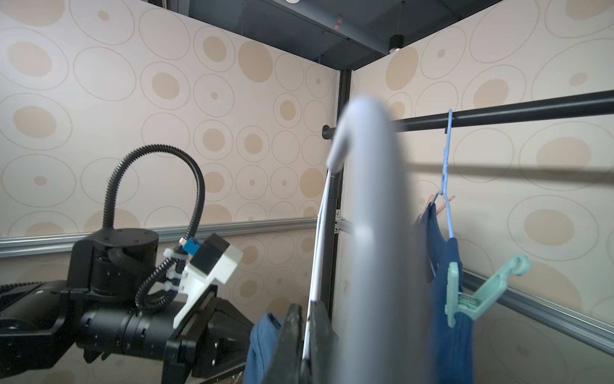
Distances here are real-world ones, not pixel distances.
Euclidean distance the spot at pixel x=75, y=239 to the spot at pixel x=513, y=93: 92.7 cm
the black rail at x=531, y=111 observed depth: 21.6 cm
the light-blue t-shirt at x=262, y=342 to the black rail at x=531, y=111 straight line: 34.1 cm
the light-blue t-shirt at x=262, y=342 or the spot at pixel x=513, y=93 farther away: the spot at pixel x=513, y=93
